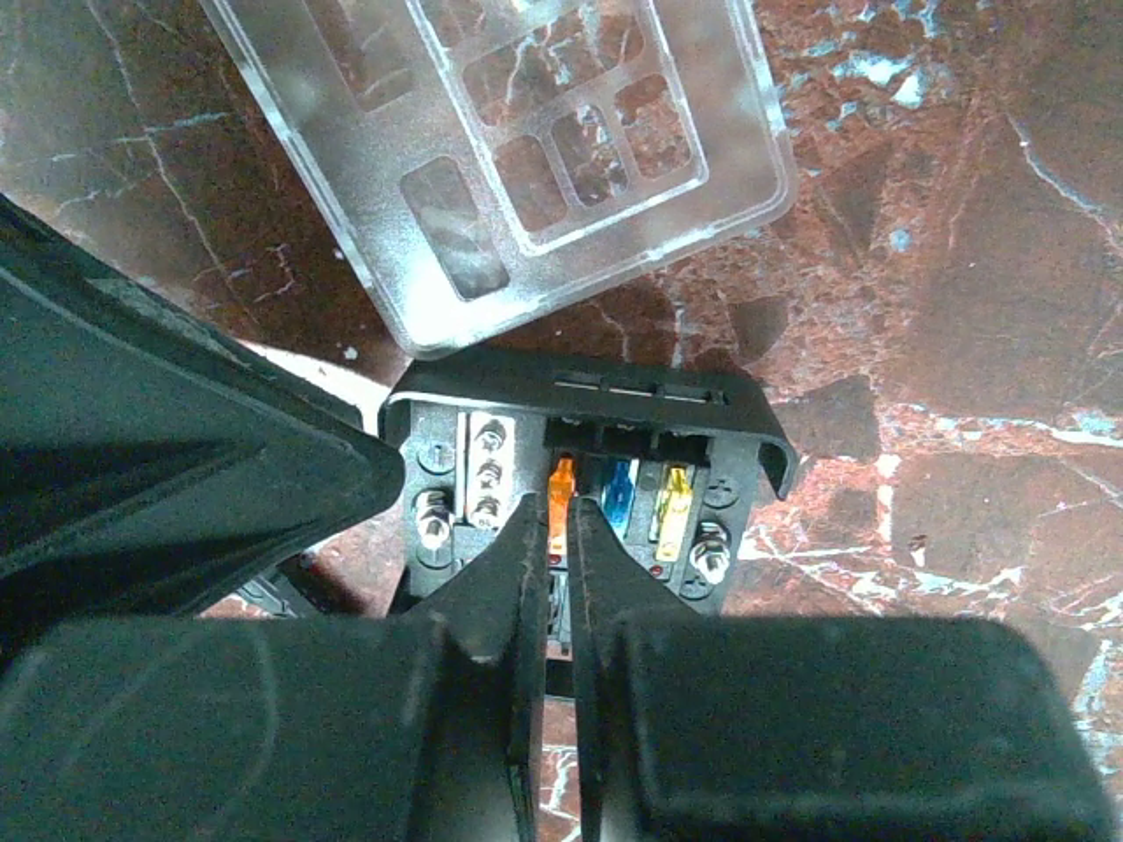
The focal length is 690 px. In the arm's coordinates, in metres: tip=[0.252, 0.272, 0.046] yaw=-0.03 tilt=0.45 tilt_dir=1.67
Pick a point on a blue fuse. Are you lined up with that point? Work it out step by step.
Blue fuse: pixel (622, 472)
Going straight down, the gripper lands at: (553, 440)
Gap right in the image ≈ 0.017 m
Gap up in the image ≈ 0.007 m (measured parallel to the ground, though from here the point appears below the landing spot)
Image right, in the arm's axes = (cos(yaw), sin(yaw)) = (cos(-0.03), sin(-0.03)) = (1.000, -0.030)
Image up, in the arm's axes = (-sin(yaw), cos(yaw)) = (0.030, 1.000)
Move = gap right × image right + gap up × image up = 0.017 × (1.000, -0.030) + 0.007 × (0.030, 1.000) = (0.017, 0.006) m
Goal = tip + move = (0.252, 0.272) + (0.017, 0.006) = (0.269, 0.278) m
Distance to move = √(0.017² + 0.006²) = 0.018 m
Lined up (within 0.02 m)? 0.018 < 0.02, so yes
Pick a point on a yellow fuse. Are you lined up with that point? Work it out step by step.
Yellow fuse: pixel (676, 495)
Going straight down, the gripper lands at: (553, 440)
Gap right in the image ≈ 0.029 m
Gap up in the image ≈ 0.003 m
Image right, in the arm's axes = (cos(yaw), sin(yaw)) = (cos(-0.03), sin(-0.03)) = (1.000, -0.030)
Image up, in the arm's axes = (-sin(yaw), cos(yaw)) = (0.030, 1.000)
Move = gap right × image right + gap up × image up = 0.029 × (1.000, -0.030) + 0.003 × (0.030, 1.000) = (0.029, 0.002) m
Goal = tip + move = (0.252, 0.272) + (0.029, 0.002) = (0.281, 0.274) m
Distance to move = √(0.029² + 0.002²) = 0.029 m
Lined up (within 0.02 m)? 0.029 ≥ 0.02, so no
